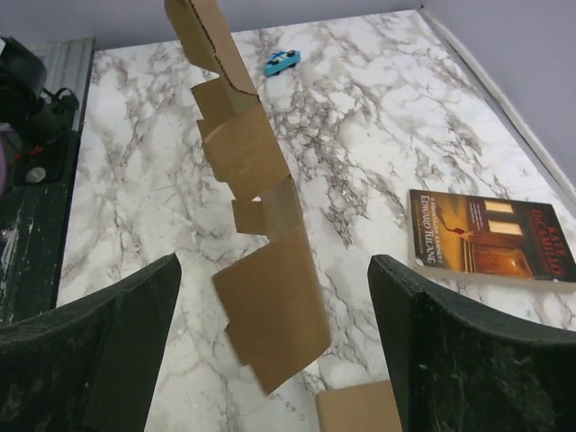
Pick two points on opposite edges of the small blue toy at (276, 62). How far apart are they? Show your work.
Actual size ≈ 7.9 cm
Opposite edges: (263, 69), (299, 52)
Size in the image = sqrt((299 - 263)^2 + (69 - 52)^2) = 40 px
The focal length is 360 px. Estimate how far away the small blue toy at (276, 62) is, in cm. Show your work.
Depth = focal length * actual size / size in the image = 360 * 7.9 / 40 = 71.1 cm
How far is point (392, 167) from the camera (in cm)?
54.5
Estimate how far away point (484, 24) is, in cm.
65.3
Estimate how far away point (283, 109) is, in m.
0.62
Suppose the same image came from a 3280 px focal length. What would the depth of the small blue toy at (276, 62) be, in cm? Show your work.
Depth = focal length * actual size / size in the image = 3280 * 7.9 / 40 = 647.8 cm
